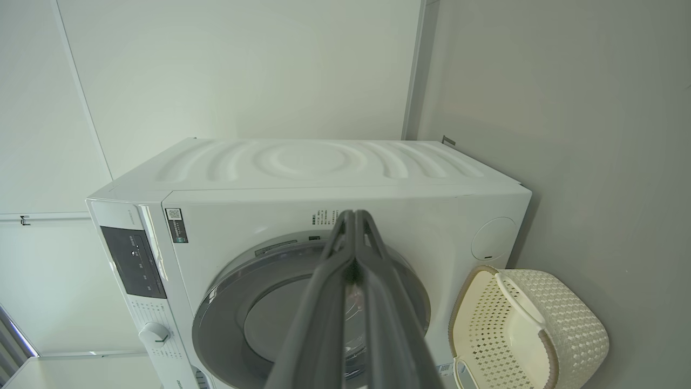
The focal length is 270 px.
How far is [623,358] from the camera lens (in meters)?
0.347

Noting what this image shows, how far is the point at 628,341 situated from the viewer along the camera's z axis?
0.346 m

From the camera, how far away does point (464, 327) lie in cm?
56.5

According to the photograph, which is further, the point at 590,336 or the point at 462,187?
the point at 462,187

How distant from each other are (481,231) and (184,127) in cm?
91.7

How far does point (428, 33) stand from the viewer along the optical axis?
2.753ft

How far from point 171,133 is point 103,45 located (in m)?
0.295

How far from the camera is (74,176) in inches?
33.38

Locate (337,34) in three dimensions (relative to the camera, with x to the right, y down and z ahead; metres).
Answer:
(-0.020, -0.495, 0.823)

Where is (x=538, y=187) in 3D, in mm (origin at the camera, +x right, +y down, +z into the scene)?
(365, -12, 492)

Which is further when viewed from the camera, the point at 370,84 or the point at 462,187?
the point at 370,84

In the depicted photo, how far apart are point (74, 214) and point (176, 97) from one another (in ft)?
1.857

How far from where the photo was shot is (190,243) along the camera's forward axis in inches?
16.71

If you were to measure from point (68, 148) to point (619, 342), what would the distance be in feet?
4.578

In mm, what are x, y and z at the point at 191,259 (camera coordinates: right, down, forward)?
(-253, 108, 438)

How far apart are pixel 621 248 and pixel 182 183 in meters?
0.676

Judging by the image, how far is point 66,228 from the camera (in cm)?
90.3

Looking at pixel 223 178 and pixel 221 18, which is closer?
pixel 223 178

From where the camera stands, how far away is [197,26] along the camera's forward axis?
29.46 inches

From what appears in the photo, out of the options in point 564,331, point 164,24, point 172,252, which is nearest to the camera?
point 564,331

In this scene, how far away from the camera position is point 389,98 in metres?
0.935

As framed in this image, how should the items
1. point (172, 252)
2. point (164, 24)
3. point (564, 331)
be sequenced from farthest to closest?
point (164, 24) → point (172, 252) → point (564, 331)

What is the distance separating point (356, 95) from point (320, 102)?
12.6 cm
